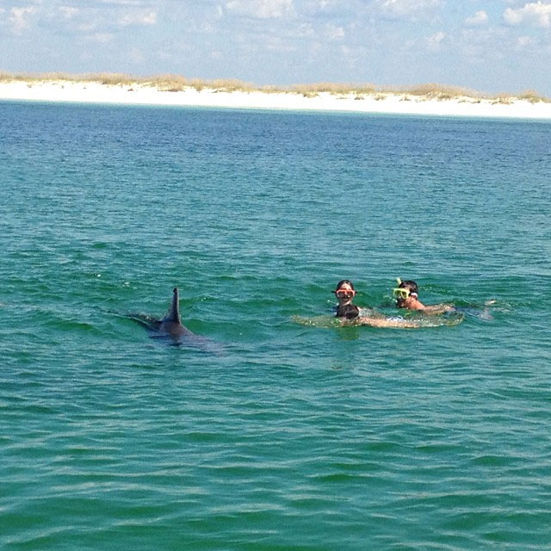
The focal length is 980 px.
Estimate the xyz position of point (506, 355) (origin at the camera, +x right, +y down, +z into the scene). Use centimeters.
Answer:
(388, 135, 1639)

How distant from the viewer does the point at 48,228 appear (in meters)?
28.2

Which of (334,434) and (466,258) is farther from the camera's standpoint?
(466,258)

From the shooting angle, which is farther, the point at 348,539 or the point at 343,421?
the point at 343,421

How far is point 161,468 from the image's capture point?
1122 centimetres

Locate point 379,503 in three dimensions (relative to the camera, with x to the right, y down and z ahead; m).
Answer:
(1.12, 2.45, 10.50)

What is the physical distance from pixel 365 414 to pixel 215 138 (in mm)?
64779

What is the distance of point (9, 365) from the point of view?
1496cm

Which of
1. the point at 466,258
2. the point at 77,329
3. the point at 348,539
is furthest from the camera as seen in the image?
the point at 466,258

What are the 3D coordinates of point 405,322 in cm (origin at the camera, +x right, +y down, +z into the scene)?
(242, 88, 1825)

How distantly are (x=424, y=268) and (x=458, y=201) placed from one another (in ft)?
51.9

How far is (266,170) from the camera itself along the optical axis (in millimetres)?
50531

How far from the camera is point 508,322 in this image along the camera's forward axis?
61.6ft

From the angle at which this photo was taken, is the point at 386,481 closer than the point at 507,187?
Yes

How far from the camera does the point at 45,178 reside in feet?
137

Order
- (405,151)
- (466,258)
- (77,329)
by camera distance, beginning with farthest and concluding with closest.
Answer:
(405,151)
(466,258)
(77,329)

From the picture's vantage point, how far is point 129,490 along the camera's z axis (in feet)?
34.8

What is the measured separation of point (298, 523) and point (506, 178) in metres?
42.6

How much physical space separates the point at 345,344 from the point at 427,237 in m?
13.0

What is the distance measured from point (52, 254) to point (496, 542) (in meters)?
16.6

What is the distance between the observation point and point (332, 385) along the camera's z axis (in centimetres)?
1455

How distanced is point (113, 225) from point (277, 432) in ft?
59.2

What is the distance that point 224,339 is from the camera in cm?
1733
